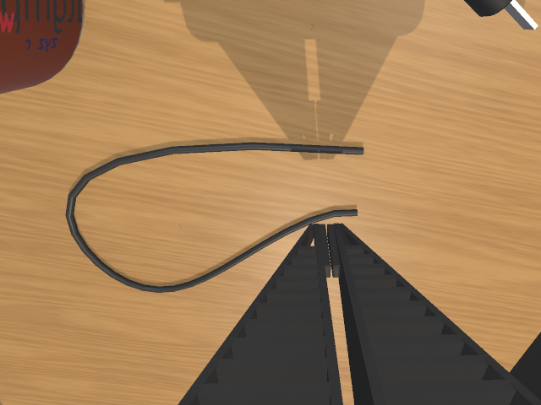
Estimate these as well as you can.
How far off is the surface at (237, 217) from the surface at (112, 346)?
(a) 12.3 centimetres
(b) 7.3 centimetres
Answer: (a)
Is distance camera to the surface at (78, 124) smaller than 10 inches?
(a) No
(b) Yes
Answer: (b)
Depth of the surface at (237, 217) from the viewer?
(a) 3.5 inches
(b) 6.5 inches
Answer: (b)
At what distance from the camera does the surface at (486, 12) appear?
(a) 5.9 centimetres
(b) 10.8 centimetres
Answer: (b)
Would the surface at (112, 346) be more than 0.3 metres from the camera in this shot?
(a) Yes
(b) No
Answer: (b)
